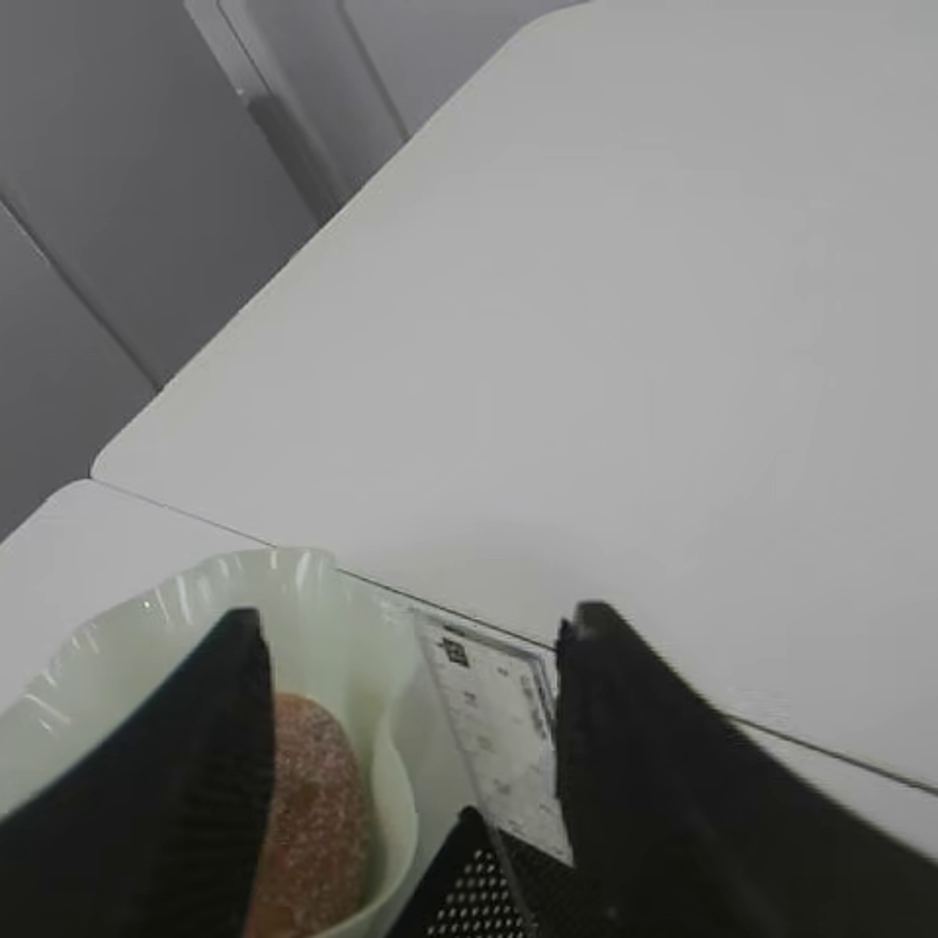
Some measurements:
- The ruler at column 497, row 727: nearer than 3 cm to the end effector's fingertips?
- No.
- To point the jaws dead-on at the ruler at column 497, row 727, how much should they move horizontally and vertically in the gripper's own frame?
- Right: 1.6 cm, down: 4.1 cm.
